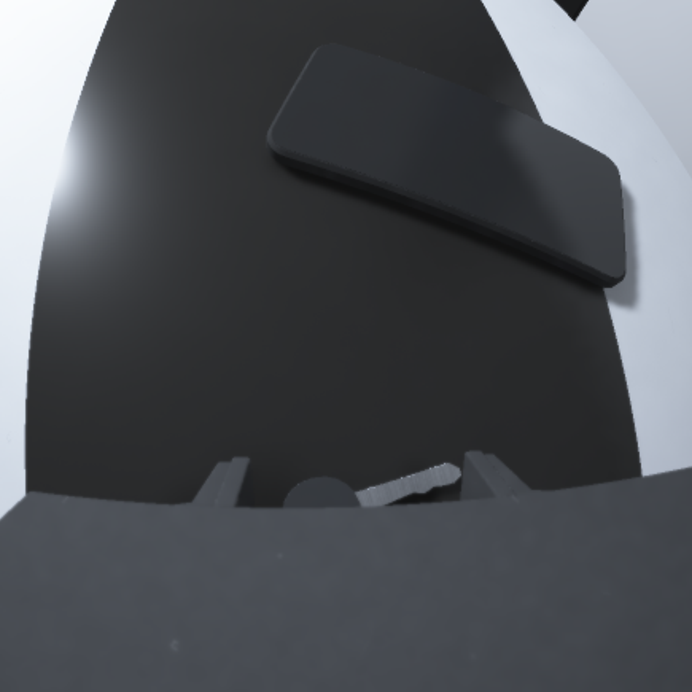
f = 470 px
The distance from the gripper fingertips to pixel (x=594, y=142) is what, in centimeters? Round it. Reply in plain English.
The gap between the jaw tips and pixel (x=594, y=142) is about 21 cm.
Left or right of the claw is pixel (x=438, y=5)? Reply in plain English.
Relative to the end effector, pixel (x=438, y=5) falls on the right.
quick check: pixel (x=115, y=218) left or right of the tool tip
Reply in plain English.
From the hand's current position, pixel (x=115, y=218) is to the left.
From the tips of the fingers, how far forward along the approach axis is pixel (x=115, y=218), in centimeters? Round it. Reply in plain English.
The approach-axis offset between the TCP and pixel (x=115, y=218) is 5 cm.
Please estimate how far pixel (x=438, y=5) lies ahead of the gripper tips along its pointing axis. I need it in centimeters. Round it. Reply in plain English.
The remaining forward travel before the fingers are even with pixel (x=438, y=5) is 14 cm.
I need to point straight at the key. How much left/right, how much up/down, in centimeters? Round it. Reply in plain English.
The lateral and vertical move bringing the gripper in line with the key is 1 cm right and 1 cm down.
